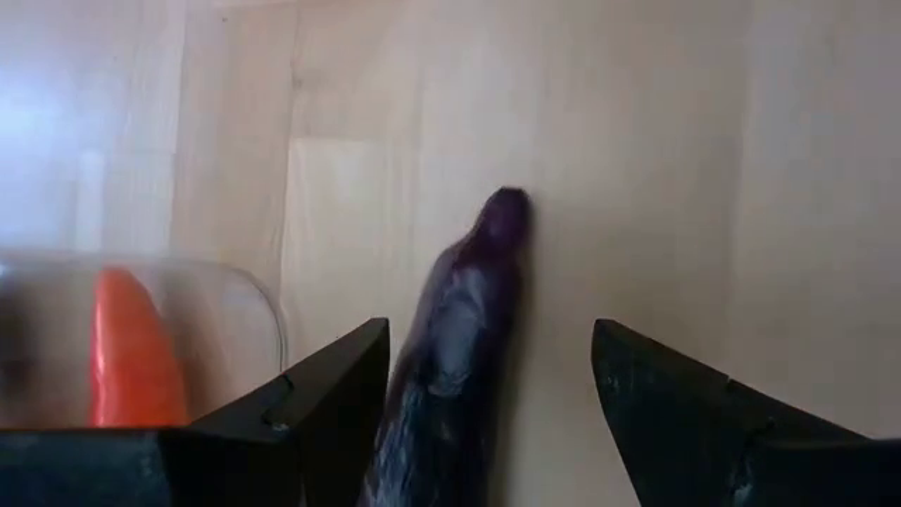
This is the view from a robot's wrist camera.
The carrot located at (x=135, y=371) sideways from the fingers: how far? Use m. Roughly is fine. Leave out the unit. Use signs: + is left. 0.11
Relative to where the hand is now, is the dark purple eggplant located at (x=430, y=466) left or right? left
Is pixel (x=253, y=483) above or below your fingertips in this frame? below
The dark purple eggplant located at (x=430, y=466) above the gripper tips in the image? no
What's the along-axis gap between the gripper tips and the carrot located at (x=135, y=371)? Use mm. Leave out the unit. 26
